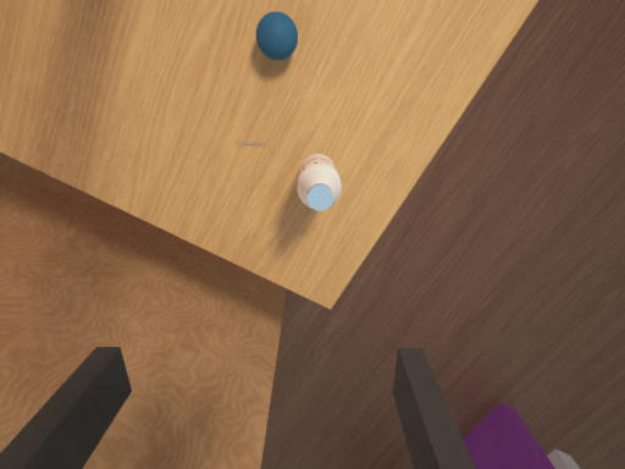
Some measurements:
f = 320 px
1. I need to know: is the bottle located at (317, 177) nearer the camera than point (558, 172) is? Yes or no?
yes
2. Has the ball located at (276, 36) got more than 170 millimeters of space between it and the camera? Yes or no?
yes
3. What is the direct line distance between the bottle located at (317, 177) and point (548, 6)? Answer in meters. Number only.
1.410
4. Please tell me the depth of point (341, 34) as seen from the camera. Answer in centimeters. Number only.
46.2
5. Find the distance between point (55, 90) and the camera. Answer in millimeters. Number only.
488
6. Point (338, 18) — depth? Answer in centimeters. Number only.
45.5
